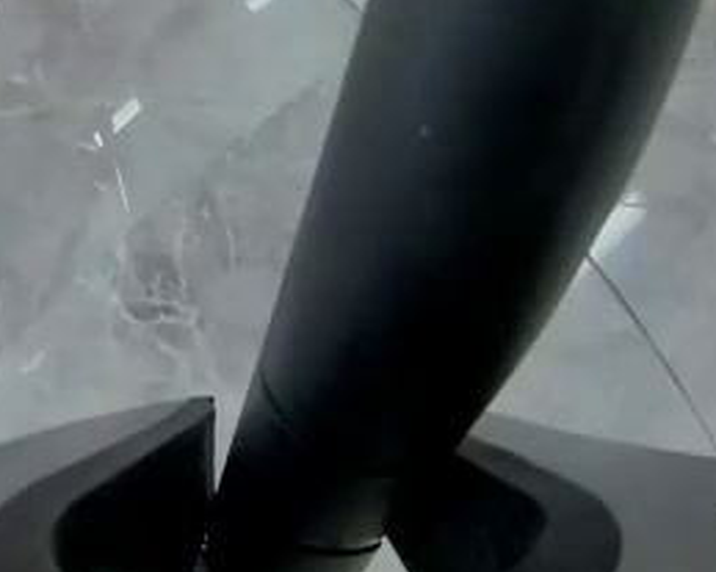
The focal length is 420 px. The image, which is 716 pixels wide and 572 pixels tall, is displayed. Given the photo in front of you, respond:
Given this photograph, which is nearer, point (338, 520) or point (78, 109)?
point (338, 520)

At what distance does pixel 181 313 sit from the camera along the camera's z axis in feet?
0.574

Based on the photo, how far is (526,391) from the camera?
20.7cm

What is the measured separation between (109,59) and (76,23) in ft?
0.167

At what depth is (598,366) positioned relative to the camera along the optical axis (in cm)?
20.8

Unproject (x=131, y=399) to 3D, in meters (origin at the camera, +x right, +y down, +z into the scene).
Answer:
(-0.099, 0.055, 0.173)

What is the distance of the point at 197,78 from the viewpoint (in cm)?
19.2

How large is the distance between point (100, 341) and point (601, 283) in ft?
0.812

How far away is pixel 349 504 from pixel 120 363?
0.143m

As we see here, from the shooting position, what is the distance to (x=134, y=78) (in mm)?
194

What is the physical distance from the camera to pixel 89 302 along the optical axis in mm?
179

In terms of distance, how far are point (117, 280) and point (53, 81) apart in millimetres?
146

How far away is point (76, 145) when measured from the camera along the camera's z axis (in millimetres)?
192

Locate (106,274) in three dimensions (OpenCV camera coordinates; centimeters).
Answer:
(-11.9, -0.1, 17.9)

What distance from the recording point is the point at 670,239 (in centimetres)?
20.8

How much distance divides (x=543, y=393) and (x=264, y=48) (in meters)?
0.228

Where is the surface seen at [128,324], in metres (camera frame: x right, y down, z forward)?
(-0.103, 0.021, 0.176)

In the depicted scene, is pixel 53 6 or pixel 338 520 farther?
pixel 53 6

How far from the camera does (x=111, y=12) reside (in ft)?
0.650

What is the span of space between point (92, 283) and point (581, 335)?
9.58 inches
